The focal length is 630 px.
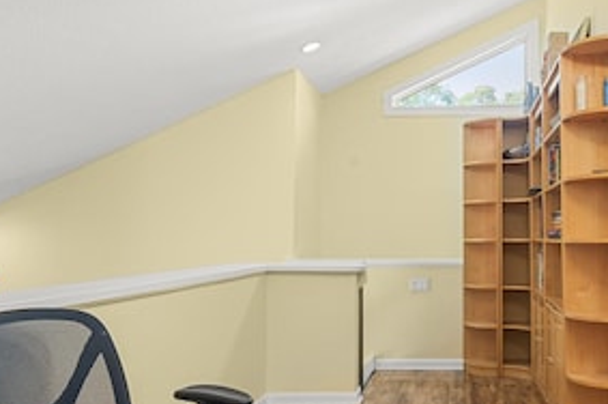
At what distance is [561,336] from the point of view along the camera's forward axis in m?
3.24

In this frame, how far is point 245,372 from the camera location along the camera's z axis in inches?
158

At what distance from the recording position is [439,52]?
245 inches

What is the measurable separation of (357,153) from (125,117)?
2.38m

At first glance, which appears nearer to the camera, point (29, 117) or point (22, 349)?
point (22, 349)

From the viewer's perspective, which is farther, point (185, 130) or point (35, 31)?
point (185, 130)

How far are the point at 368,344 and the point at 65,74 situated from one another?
341 cm

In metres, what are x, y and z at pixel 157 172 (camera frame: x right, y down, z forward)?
(-1.10, -0.23, 5.53)

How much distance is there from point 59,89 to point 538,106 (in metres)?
3.00

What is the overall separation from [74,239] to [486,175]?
3.39 m

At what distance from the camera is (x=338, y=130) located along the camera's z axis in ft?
21.0

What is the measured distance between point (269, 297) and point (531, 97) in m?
2.50

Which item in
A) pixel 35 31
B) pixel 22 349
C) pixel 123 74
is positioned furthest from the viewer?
pixel 123 74

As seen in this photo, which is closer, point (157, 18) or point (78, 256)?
point (157, 18)

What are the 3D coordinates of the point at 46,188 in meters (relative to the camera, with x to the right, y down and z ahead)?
(-1.96, -0.11, 5.71)

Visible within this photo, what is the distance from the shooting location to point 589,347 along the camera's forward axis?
10.0 feet

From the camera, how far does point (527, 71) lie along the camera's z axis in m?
6.13

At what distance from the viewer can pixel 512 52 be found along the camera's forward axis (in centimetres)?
620

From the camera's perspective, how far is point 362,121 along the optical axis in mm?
6340

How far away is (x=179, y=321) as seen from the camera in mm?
3146

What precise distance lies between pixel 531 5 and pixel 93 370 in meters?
5.57

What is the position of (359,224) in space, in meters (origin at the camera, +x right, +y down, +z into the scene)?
(0.59, 0.22, 6.30)

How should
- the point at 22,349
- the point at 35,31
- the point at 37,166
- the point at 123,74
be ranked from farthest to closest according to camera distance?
the point at 37,166
the point at 123,74
the point at 35,31
the point at 22,349
